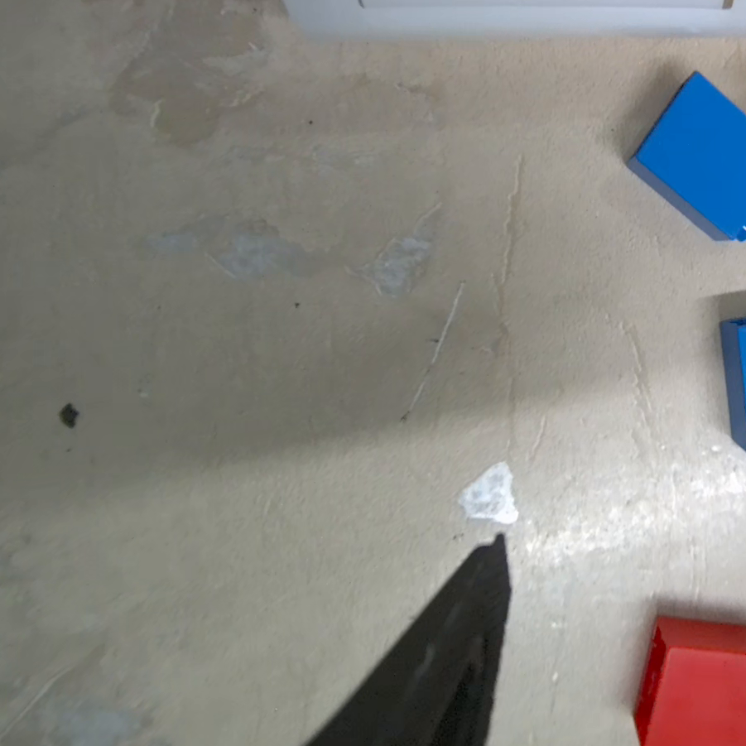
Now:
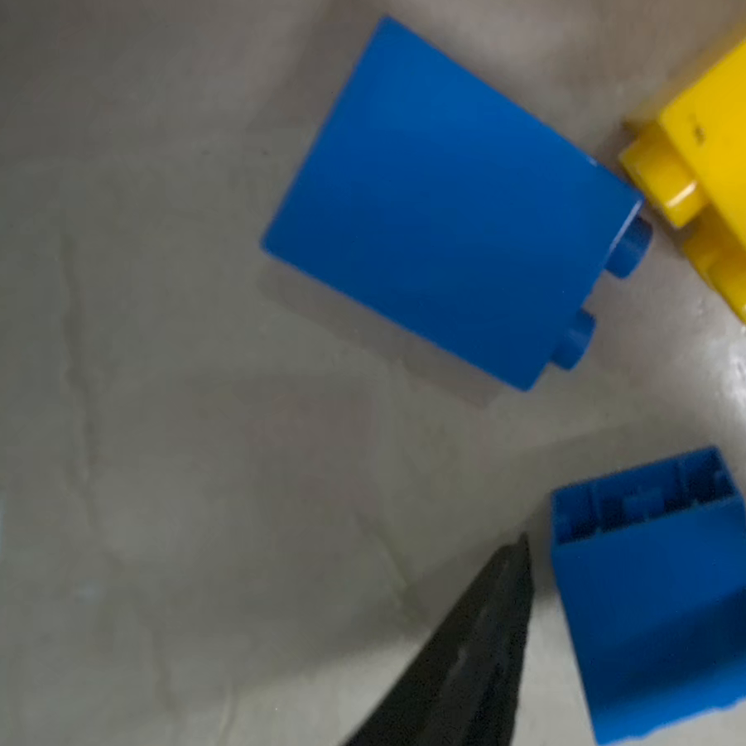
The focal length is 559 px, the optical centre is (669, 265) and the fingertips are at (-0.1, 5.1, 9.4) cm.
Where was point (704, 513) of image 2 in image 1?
out of view
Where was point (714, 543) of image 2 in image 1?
out of view
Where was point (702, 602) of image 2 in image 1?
out of view
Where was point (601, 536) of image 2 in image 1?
out of view
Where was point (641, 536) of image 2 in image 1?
out of view
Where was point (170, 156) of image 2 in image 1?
[573, 126]
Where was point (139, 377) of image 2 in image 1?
[538, 230]
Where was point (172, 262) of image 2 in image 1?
[564, 175]
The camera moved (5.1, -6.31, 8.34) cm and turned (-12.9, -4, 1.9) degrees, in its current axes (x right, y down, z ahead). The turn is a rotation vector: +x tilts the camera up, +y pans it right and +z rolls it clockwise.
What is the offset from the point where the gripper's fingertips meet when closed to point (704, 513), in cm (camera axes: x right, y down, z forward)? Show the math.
Match in image 1: out of view, so can't triangulate
Depth: about 9.0 cm
Right of the camera: about 0.6 cm
Down from the camera: about 3.8 cm
Offset = (right, down, depth) - fingertips = (0.6, 3.8, 9.0) - (-0.1, 5.1, 9.4) = (0.7, -1.3, -0.4) cm
Between the fingers? maybe
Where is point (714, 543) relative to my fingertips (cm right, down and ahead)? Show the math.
Match in image 1: out of view, so can't triangulate
Depth: about 9.2 cm
Right of the camera: about 0.8 cm
Down from the camera: about 4.3 cm
Offset = (right, down, depth) - fingertips = (0.8, 4.3, 9.2) - (-0.1, 5.1, 9.4) = (0.9, -0.8, -0.2) cm
Between the fingers? yes
